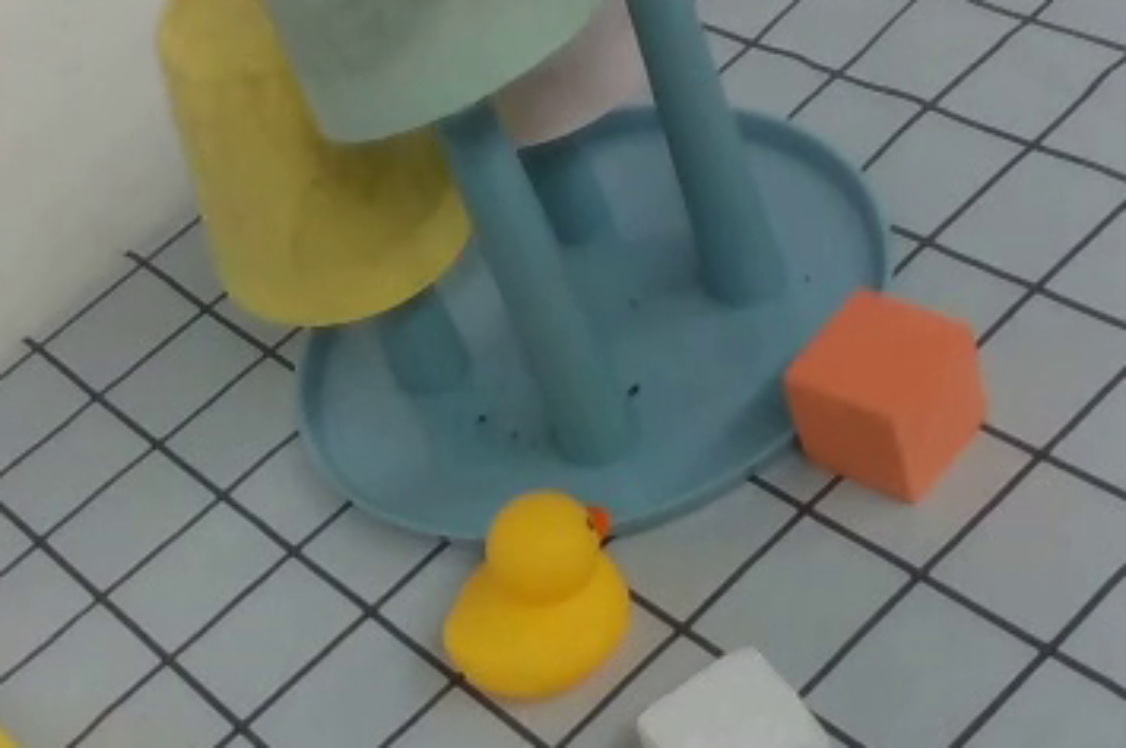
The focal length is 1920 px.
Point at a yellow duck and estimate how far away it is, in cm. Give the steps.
Location: (543, 613)
Edges: (503, 695), (591, 512)
Size in the image = sqrt((591 - 503)^2 + (695 - 512)^2) = 203 px
Physical size ≈ 5.2 cm
Distance = focal length * physical size / size in the image = 1920 * 5.2 / 203 = 49.2 cm
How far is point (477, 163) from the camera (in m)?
0.482
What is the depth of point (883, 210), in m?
0.580
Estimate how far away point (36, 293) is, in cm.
68.7
